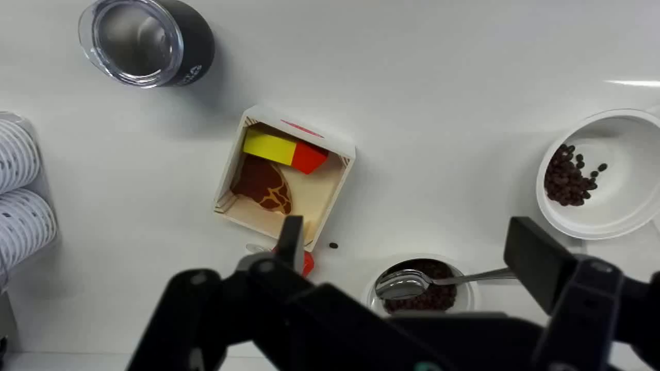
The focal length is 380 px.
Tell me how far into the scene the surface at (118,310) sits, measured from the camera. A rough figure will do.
566 mm
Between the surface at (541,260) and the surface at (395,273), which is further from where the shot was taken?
the surface at (395,273)
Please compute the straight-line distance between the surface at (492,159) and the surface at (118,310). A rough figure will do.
572 mm
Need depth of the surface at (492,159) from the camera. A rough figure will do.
474 mm
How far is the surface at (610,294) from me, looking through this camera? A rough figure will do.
95 mm
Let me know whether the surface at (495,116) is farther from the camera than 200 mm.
yes
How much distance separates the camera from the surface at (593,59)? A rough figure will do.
430 mm
